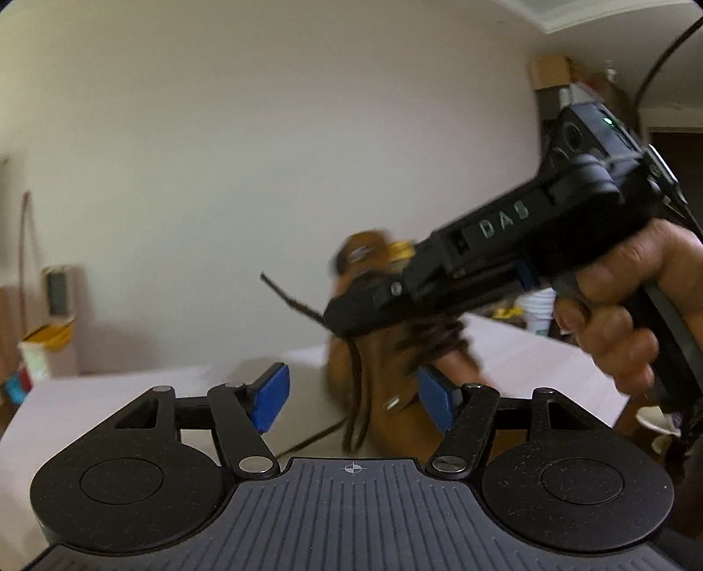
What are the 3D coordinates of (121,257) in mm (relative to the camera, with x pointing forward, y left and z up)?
(1291, 1103, 146)

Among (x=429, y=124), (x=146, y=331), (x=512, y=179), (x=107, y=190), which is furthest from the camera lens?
(x=512, y=179)

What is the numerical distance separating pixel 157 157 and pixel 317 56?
94.0 centimetres

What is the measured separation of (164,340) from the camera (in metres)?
1.45

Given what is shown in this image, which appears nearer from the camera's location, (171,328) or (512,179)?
(171,328)

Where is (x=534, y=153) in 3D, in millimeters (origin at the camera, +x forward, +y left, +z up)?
(1991, -1320, 970)

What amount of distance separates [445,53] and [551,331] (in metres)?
1.98

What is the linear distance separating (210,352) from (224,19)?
1.74m

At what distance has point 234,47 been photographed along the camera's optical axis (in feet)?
4.06

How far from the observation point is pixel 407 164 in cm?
168.9

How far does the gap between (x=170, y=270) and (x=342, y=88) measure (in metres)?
1.24

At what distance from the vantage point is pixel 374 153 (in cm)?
161.5

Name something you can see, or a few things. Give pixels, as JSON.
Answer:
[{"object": "tan leather boot", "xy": [386, 377]}]

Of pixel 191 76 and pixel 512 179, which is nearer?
pixel 191 76

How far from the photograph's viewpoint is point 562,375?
38.4 cm

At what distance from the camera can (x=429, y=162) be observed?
1727 millimetres

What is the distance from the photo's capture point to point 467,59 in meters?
1.64

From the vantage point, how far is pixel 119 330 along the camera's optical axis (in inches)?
52.89
